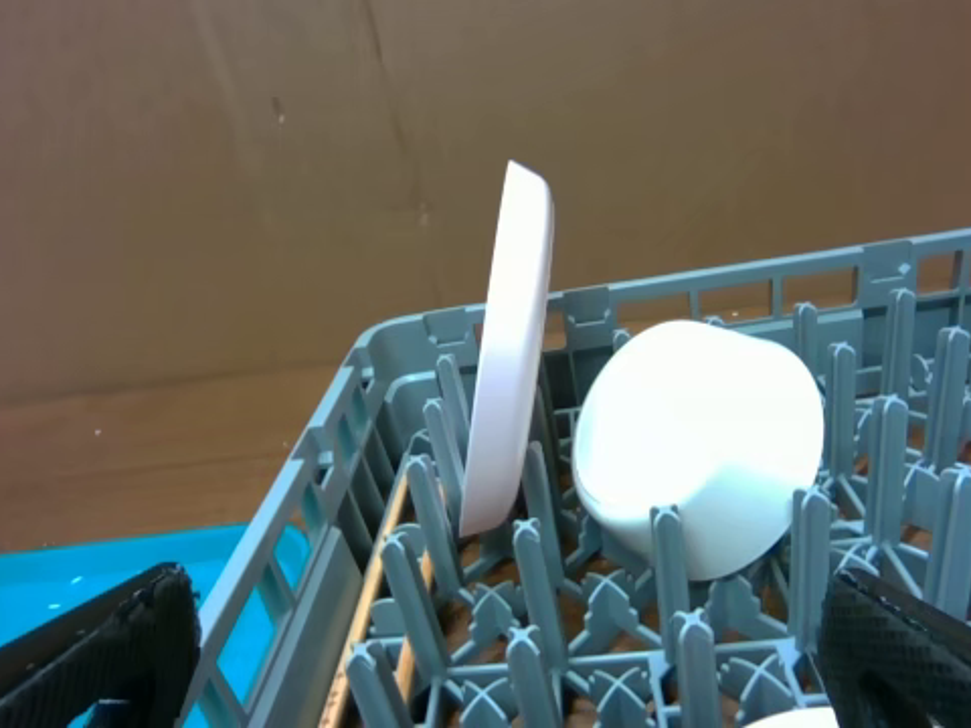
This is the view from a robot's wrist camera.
Would a 1 inch advance of the TCP along its approach vector fall short of the grey dish rack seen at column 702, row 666? Format: JSON
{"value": true}
For alignment with the white dish seen at column 522, row 239, how should the TCP move sideways and vertically in the tool frame, in inches? Format: JSON Count left and up as positive.
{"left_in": -0.2, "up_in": 0.3}
How far are the gripper fingertips from the cup seen at column 698, row 427, in inches? Format: JSON
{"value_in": 7.4}
how far up or down should you move the gripper, in its own frame, to line up on the grey dish rack, in inches? Format: JSON Count up as positive.
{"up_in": -4.0}
